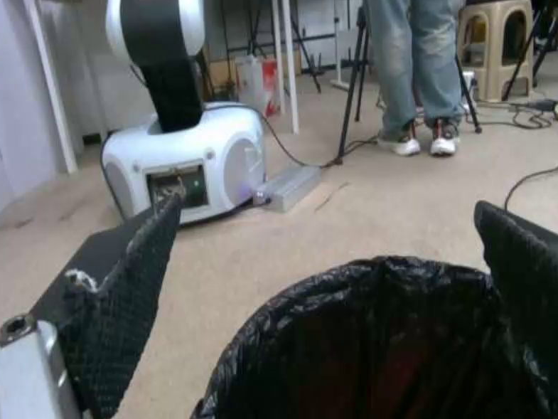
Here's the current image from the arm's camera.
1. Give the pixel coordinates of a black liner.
(372, 338)
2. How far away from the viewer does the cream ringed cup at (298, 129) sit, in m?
not in frame
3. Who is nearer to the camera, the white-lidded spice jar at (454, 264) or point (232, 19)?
not in frame
